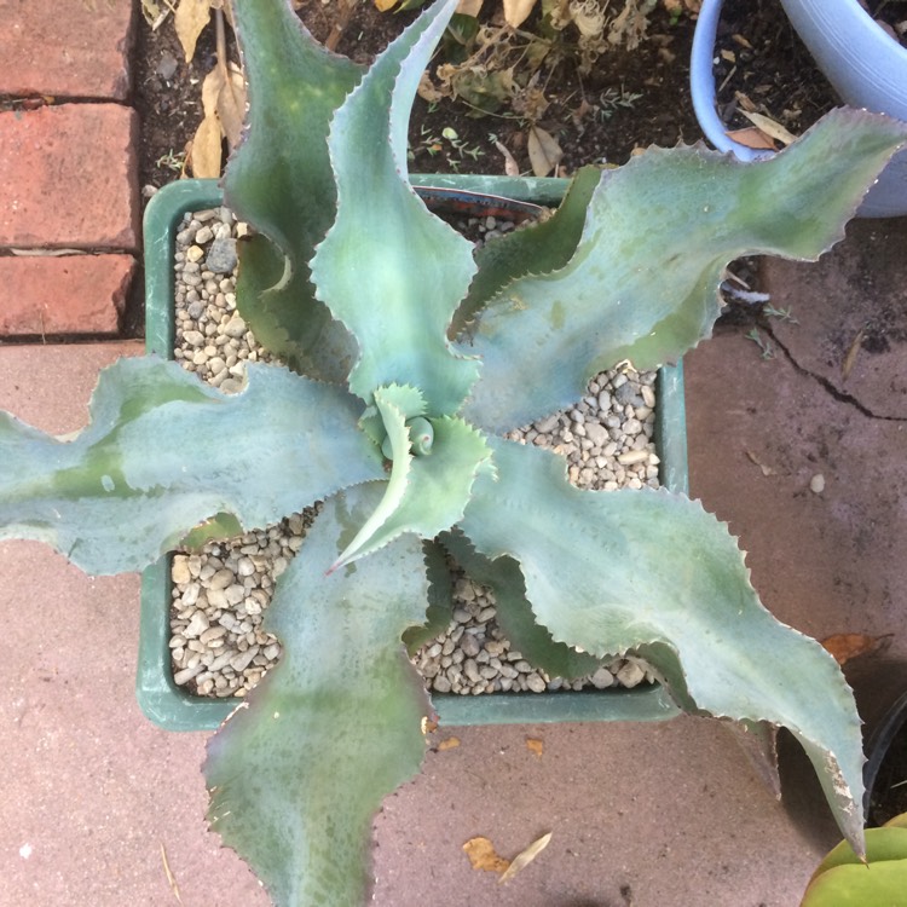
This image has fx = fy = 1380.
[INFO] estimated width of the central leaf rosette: 72 mm.
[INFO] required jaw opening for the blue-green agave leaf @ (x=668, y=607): 85 mm.
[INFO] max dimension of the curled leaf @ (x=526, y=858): 52 mm.
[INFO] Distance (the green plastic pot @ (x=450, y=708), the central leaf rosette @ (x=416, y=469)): 189 mm.
